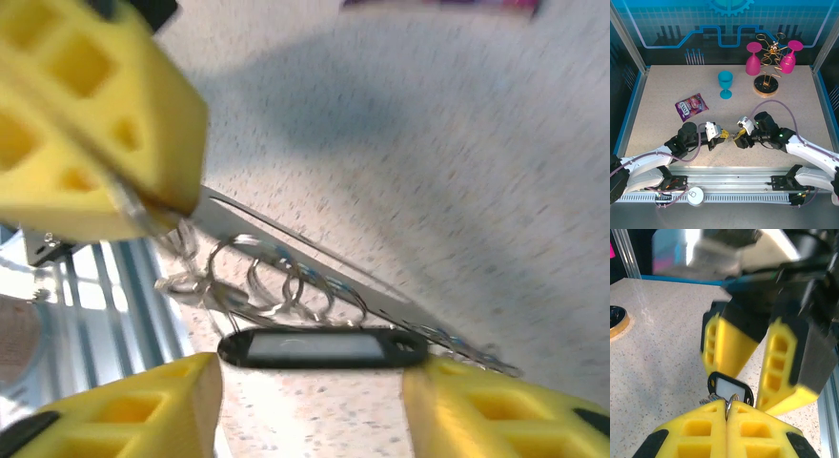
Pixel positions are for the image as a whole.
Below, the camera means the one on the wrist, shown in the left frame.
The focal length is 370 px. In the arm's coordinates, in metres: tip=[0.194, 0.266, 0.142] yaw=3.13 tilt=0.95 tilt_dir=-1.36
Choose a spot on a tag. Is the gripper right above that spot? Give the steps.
Tag: pixel (322, 348)
Spot straight below the gripper: (311, 371)
Gap right in the picture: about 0.008 m
Gap up in the picture: about 0.003 m
Picture right, in the arm's axes = (cos(yaw), sin(yaw)) = (cos(3.13), sin(3.13)) = (-1.000, 0.012)
Picture up, in the arm's axes = (-sin(yaw), cos(yaw)) = (-0.012, -1.000)
Move = gap right * picture right + gap up * picture up = 0.008 * (-1.000, 0.012) + 0.003 * (-0.012, -1.000) = (-0.008, -0.003) m
Goal = tip + move = (0.194, 0.266) + (-0.008, -0.003) = (0.186, 0.263) m
Distance to move = sqrt((-0.008)^2 + (-0.003)^2) = 0.009 m
Lined up (within 0.02 m)? 0.009 < 0.02, so yes
